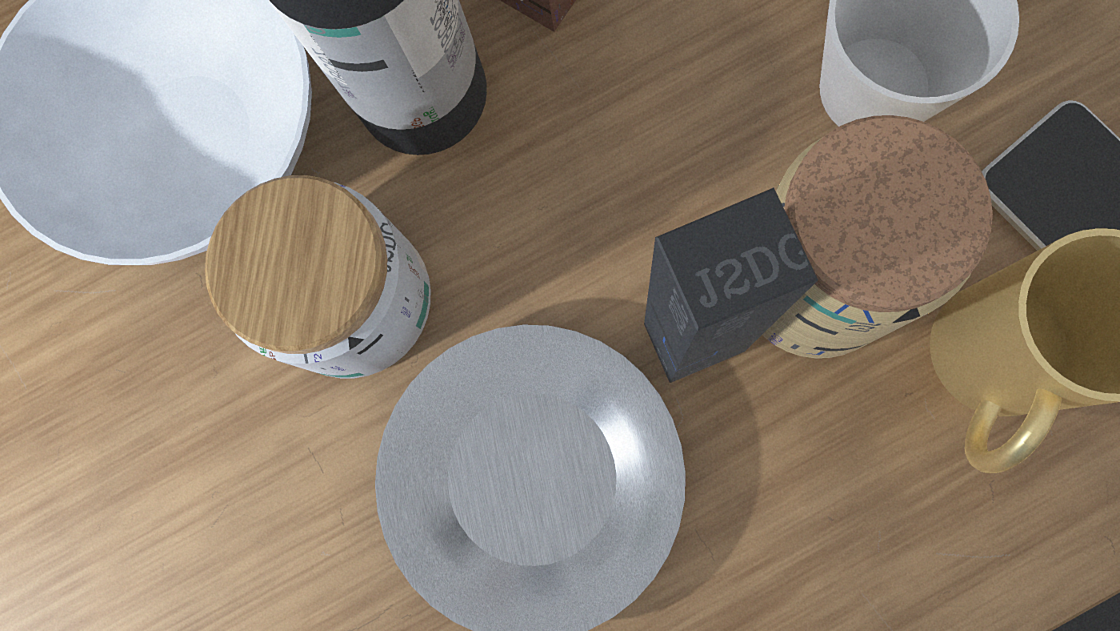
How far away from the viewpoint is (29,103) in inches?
19.65

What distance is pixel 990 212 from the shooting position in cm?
34.2

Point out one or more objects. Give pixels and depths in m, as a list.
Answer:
- jar (317,278): 0.404 m

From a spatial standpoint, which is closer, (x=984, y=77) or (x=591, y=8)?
(x=984, y=77)

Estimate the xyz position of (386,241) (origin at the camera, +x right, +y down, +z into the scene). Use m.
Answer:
(-0.081, -0.035, 0.422)

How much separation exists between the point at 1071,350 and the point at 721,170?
20.3 centimetres

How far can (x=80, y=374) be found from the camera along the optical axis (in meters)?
0.506

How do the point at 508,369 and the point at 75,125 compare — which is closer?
the point at 508,369

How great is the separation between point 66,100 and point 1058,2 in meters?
0.562

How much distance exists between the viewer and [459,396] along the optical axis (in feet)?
1.568

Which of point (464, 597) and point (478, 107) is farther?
point (478, 107)

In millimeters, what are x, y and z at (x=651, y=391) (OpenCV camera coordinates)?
(47, 39, 461)

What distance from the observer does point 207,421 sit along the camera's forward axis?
49.6 cm

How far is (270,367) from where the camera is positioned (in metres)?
0.499

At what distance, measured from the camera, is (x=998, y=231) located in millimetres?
482

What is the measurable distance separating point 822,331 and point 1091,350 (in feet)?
0.495

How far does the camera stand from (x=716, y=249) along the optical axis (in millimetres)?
299

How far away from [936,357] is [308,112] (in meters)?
0.350
